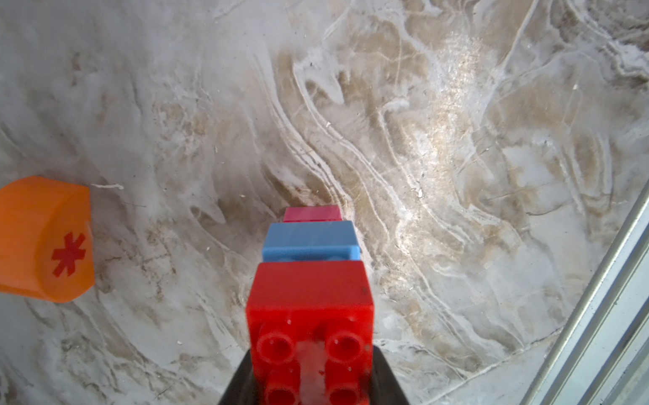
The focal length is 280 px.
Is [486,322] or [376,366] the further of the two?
[486,322]

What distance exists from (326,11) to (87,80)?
0.410ft

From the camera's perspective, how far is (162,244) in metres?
0.17

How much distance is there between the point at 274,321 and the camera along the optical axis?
2.77 inches

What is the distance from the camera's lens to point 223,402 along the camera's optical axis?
2.69 inches

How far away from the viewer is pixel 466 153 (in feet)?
0.53

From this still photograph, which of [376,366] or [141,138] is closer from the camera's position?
[376,366]

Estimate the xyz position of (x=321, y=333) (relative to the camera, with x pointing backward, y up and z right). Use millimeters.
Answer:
(-72, -31, -1)

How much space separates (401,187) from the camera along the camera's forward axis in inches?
6.54

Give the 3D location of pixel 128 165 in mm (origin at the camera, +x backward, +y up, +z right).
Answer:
(-156, 19, -110)

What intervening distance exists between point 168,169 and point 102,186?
0.04 meters

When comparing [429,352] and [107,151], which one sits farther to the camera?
[429,352]

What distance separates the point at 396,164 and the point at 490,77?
6.1 cm

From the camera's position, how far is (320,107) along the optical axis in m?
0.15

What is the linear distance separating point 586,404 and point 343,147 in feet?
0.91

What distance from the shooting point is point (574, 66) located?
5.85 inches

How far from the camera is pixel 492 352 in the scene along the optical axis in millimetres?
210

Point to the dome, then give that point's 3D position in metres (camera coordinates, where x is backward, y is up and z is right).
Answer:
(28, 240), at (-0.132, -0.017, -0.144)
